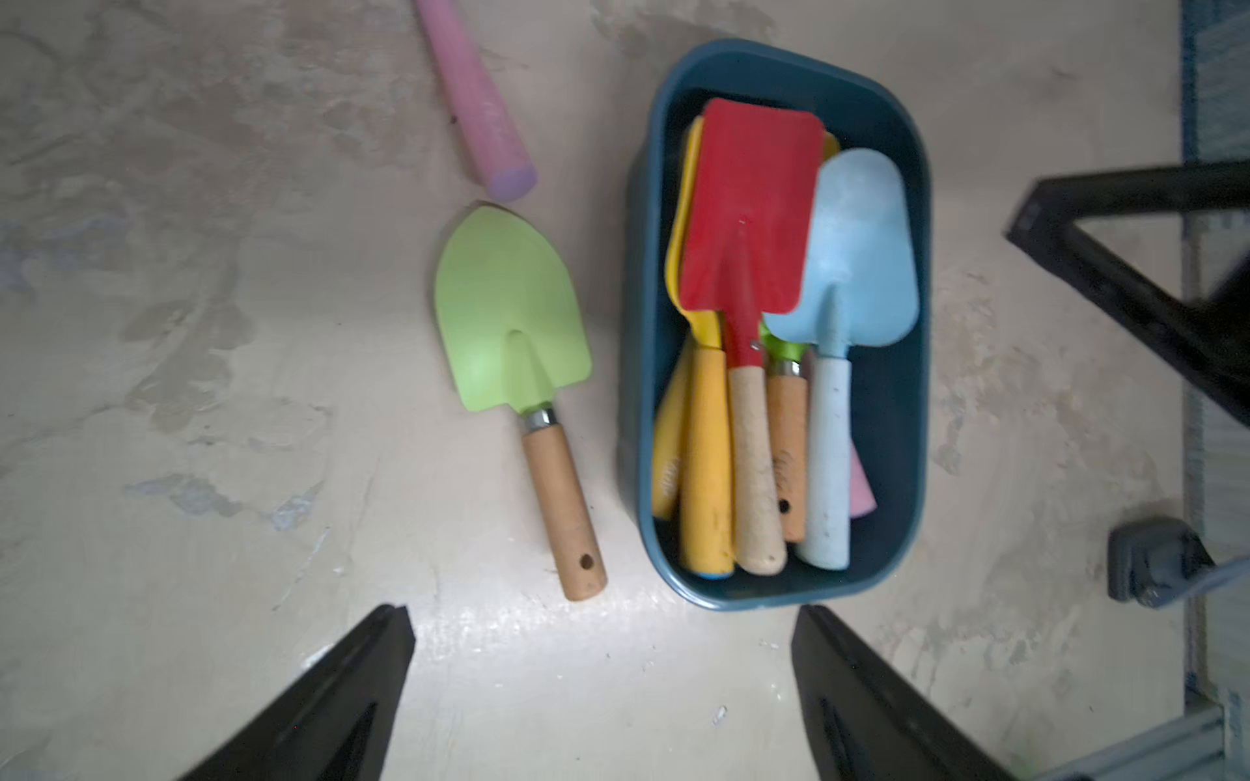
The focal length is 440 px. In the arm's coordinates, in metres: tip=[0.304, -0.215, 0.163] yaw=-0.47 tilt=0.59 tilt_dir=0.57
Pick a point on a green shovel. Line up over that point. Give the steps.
Green shovel: at (511, 319)
Going straight down, the gripper lands at: (517, 491)
Gap right in the image ≈ -0.004 m
Gap up in the image ≈ 0.085 m
Image right, in the arm's axes = (cos(yaw), sin(yaw)) = (cos(-0.47), sin(-0.47)) = (0.892, -0.453)
Image up, in the arm's axes = (-sin(yaw), cos(yaw)) = (0.453, 0.892)
Move = gap right × image right + gap up × image up = -0.004 × (0.892, -0.453) + 0.085 × (0.453, 0.892) = (0.035, 0.078) m
Goal = tip + move = (0.304, -0.215) + (0.035, 0.078) = (0.339, -0.137) m
Distance to move = √(0.035² + 0.078²) = 0.085 m
Lined up to begin with (within 0.02 m)? 0.085 ≥ 0.02, so no
